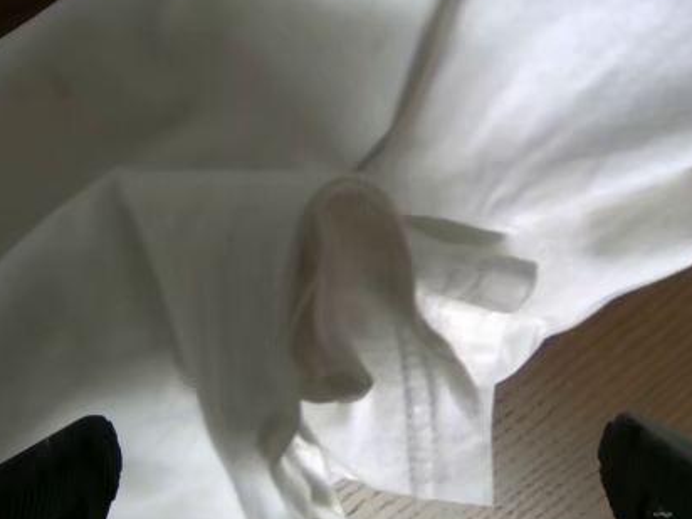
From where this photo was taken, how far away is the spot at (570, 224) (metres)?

0.160

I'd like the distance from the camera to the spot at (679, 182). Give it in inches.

6.5

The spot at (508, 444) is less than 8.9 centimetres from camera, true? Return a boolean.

False

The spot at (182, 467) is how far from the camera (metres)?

0.149

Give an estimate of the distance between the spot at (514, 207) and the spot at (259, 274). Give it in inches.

2.9

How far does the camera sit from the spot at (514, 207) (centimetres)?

15.5

